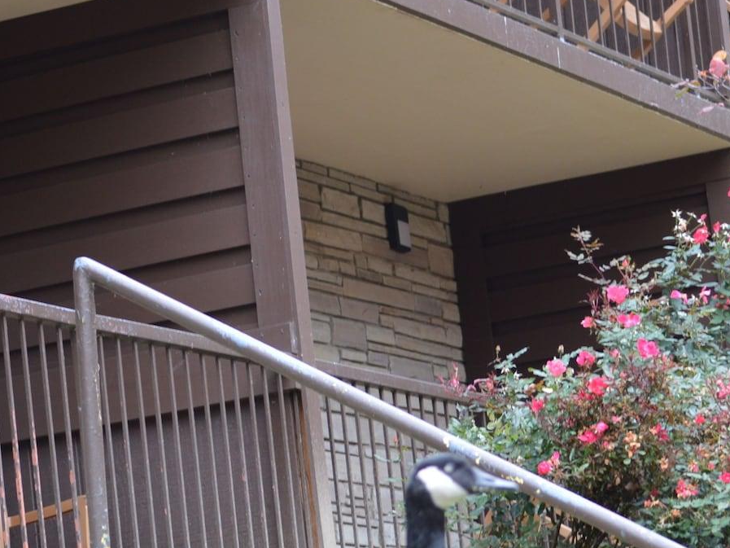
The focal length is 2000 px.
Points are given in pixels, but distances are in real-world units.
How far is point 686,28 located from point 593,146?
1.13 m

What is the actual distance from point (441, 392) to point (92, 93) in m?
2.42

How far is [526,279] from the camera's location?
13.7 metres

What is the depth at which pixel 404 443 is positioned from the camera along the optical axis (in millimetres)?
11311

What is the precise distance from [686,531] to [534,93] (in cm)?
320

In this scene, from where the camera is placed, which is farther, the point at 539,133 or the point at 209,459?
the point at 539,133

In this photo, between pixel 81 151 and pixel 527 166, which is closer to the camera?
pixel 81 151

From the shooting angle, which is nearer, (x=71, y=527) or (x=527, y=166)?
(x=71, y=527)

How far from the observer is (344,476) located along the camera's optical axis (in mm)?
12011

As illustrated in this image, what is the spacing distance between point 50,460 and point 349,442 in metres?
1.76

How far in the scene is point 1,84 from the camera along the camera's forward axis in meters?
10.3

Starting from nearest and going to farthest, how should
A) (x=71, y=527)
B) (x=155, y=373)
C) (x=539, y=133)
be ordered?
(x=155, y=373) → (x=71, y=527) → (x=539, y=133)

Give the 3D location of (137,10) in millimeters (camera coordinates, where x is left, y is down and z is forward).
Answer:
(1104, -1283, 9948)

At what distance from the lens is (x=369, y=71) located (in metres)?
11.2

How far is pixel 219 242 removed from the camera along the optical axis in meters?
9.64

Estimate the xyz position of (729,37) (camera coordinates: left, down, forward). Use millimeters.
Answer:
(-2334, -1521, 12732)

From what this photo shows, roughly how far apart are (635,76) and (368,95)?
5.25ft

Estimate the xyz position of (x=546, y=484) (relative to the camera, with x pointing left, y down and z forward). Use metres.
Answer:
(-0.59, 0.69, 6.47)

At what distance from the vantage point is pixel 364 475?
32.7 feet

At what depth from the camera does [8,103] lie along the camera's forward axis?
10301mm

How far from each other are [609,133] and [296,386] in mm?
3850

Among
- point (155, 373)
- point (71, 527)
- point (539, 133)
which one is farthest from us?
point (539, 133)

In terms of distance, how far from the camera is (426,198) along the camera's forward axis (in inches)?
539
